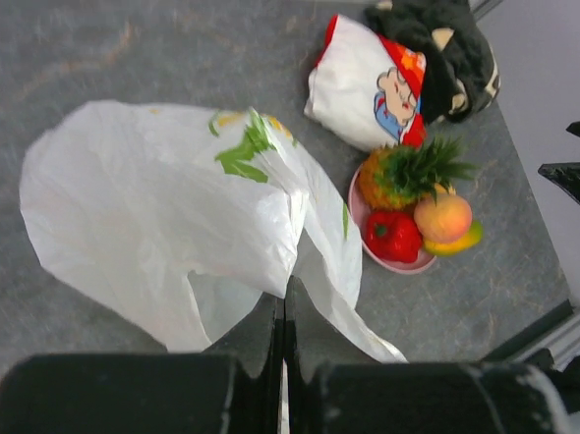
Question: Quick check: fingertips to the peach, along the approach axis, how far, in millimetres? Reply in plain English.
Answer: Looks like 272 mm.

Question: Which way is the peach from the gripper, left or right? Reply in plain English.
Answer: My answer: right.

